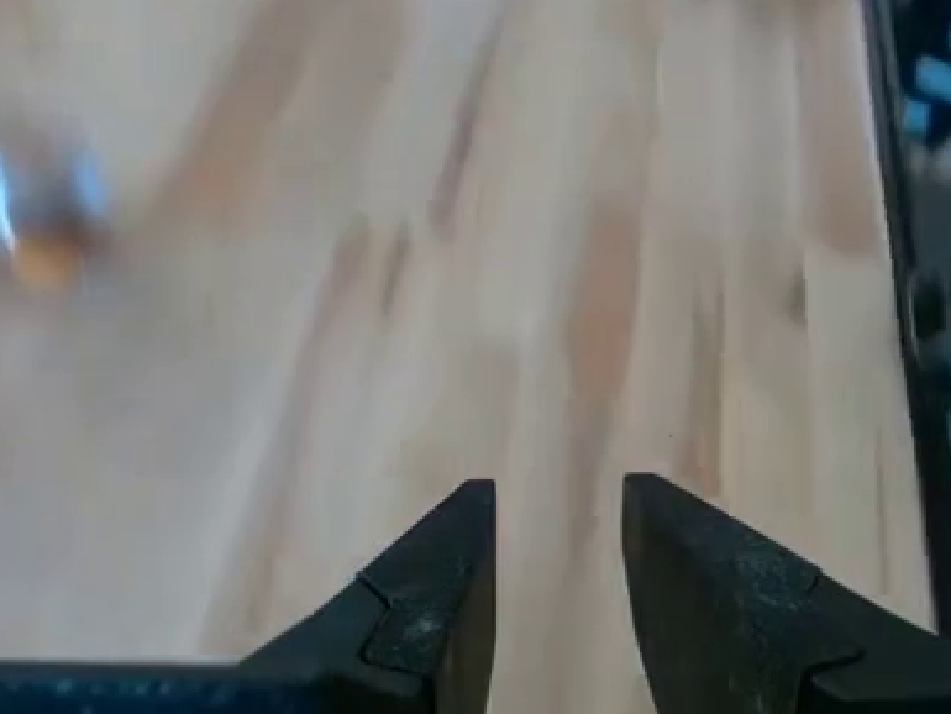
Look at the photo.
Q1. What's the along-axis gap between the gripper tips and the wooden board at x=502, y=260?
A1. roughly 25.3 cm

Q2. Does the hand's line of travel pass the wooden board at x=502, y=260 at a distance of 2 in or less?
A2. yes

